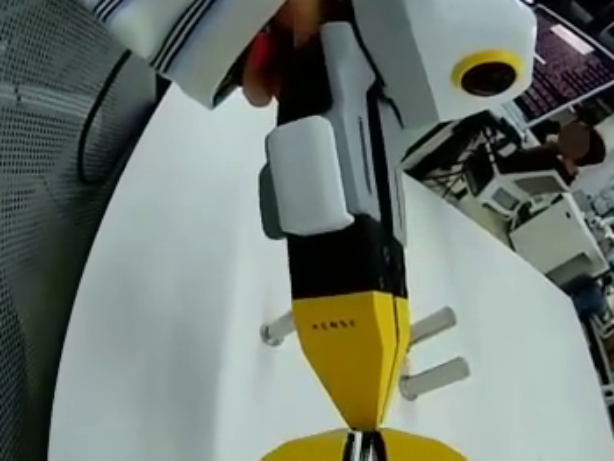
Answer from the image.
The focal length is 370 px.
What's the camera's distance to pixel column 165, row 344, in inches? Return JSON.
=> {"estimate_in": 8.5}
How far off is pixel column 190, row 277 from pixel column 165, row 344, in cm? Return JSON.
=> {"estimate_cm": 5.4}
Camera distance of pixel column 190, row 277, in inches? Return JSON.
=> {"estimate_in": 10.0}
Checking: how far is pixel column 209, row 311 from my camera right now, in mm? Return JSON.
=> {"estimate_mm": 249}
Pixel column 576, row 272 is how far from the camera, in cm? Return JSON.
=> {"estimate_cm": 300.3}
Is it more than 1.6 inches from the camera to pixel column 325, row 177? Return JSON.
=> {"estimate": true}
